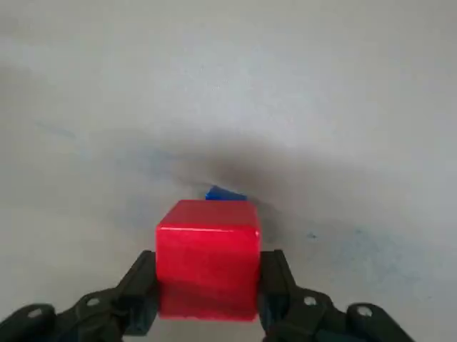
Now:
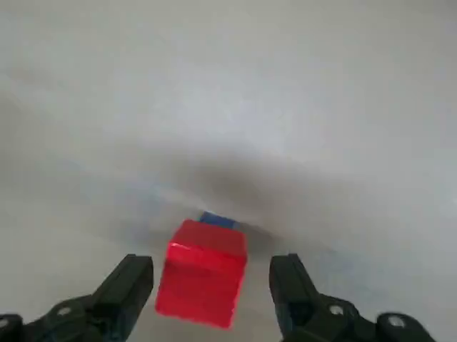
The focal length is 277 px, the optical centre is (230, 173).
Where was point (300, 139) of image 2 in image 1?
[325, 101]
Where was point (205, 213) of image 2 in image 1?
[214, 187]
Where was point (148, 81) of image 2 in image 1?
[148, 33]
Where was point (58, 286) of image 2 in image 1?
[51, 269]
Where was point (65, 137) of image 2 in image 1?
[53, 101]
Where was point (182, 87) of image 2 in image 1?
[187, 39]
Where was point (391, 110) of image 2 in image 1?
[436, 65]
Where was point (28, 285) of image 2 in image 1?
[18, 268]
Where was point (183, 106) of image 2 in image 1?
[188, 62]
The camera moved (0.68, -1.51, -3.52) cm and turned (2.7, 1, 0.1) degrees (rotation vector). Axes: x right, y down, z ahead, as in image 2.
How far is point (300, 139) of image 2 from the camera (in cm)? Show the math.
In image 1: (325, 101)
Lens distortion: small
Without the rotation = (325, 101) rotated by (-2.7, -1, -0.1) degrees = (319, 115)
Disparity in y = 115 − 139 = -24 px
Pixels from centre = 115 − 173 = -58 px
Depth = (focal length × move down − pixels from centre × move ahead) / disparity = (277 × (-1.51) − (-58) × (-3.52)) / (-24) = (-418.27 − 204.16) / (-24) = -622.43 / (-24) = 25.9 cm
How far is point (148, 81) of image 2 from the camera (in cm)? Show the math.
In image 1: (148, 33)
Lens distortion: small
Without the rotation = (148, 33) rotated by (-2.7, -1, -0.1) degrees = (144, 48)
Disparity in y = 48 − 81 = -33 px
Pixels from centre = 48 − 173 = -125 px
Depth = (focal length × move down − pixels from centre × move ahead) / disparity = (277 × (-1.51) − (-125) × (-3.52)) / (-33) = (-418.27 − 440) / (-33) = -858.27 / (-33) = 26.0 cm
